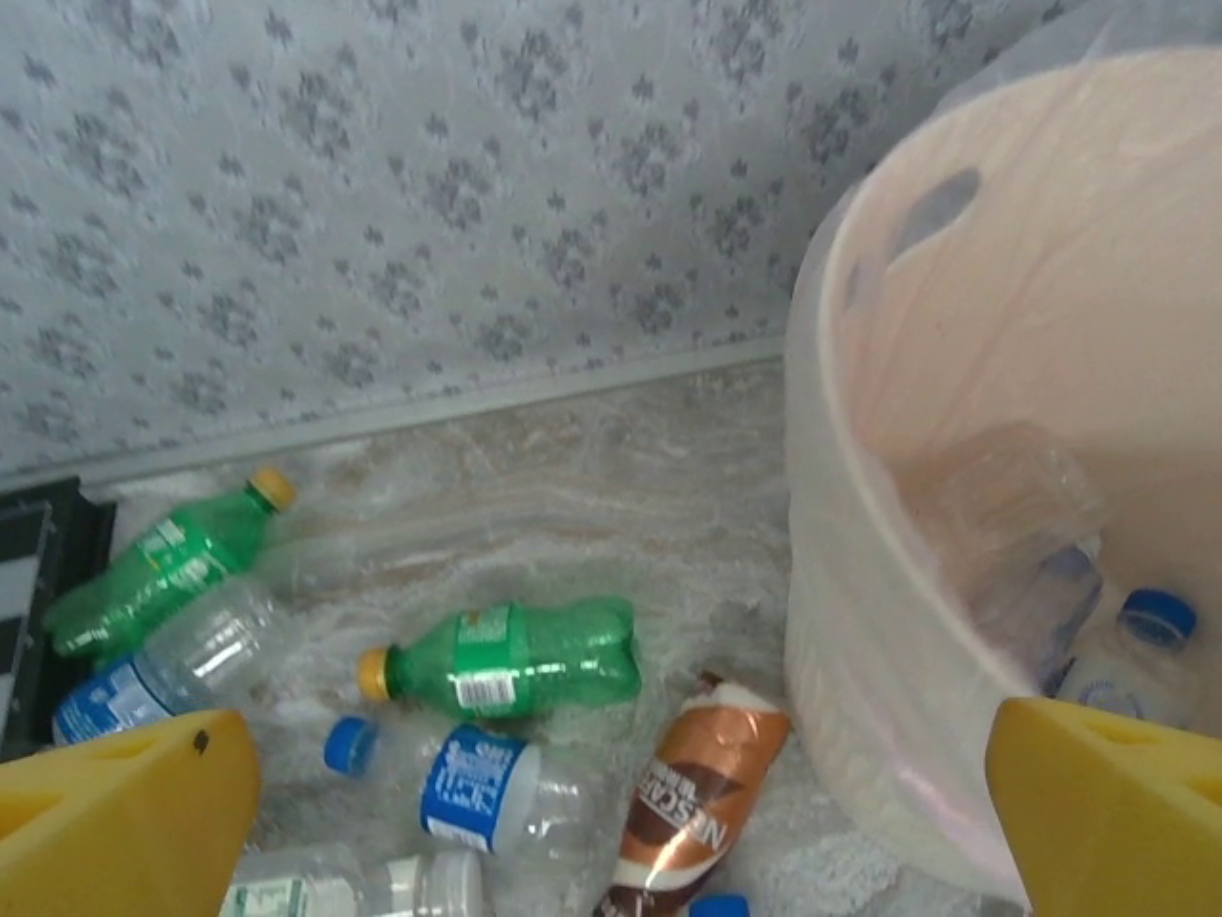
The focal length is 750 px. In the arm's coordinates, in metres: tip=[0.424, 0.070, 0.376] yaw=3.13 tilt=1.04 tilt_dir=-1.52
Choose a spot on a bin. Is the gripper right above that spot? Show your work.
Bin: pixel (1020, 268)
Going straight down, the gripper lands at: (693, 901)
Offset right in the picture ~ 0.159 m
Offset up in the picture ~ 0.219 m
Picture right, in the arm's axes = (cos(yaw), sin(yaw)) = (cos(3.13), sin(3.13)) = (-1.000, 0.012)
Picture up, in the arm's axes = (-sin(yaw), cos(yaw)) = (-0.012, -1.000)
Move = offset right * picture right + offset up * picture up = 0.159 * (-1.000, 0.012) + 0.219 * (-0.012, -1.000) = (-0.162, -0.217) m
Target = tip + move = (0.424, 0.070) + (-0.162, -0.217) = (0.262, -0.147) m
Distance to move = sqrt((-0.162)**2 + (-0.217)**2) = 0.271 m
Lined up (within 0.02 m)? 0.271 >= 0.02, so no
